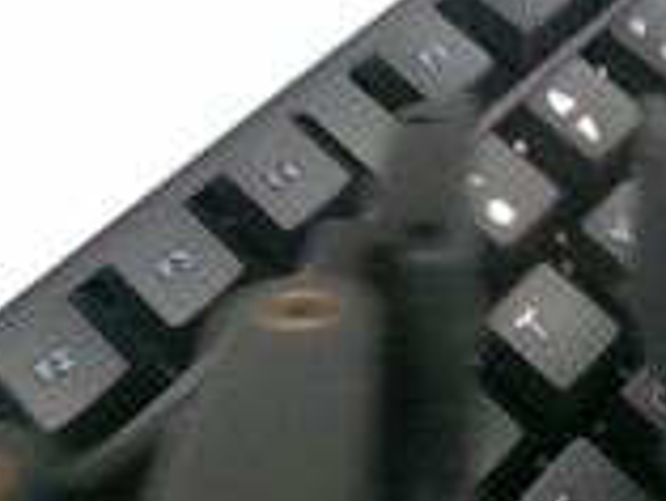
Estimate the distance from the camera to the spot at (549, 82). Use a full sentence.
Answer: From the viewpoint of this photo, the spot at (549, 82) is 0.13 m away.
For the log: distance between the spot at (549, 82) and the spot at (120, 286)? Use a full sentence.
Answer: The segment joining the spot at (549, 82) and the spot at (120, 286) has a length of 0.07 m.
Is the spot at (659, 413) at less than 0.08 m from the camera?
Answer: No.
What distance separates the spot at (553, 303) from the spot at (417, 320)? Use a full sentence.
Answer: The distance separating the spot at (553, 303) and the spot at (417, 320) is roughly 0.04 m.
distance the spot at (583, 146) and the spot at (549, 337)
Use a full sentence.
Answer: distance from the spot at (583, 146) to the spot at (549, 337) is roughly 0.03 m
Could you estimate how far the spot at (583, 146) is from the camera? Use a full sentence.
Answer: As far as I can tell, the spot at (583, 146) is 0.13 m from the camera.
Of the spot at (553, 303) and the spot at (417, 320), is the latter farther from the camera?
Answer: No.
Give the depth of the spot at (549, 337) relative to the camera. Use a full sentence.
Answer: Looking through the camera, the spot at (549, 337) is about 0.12 m away.
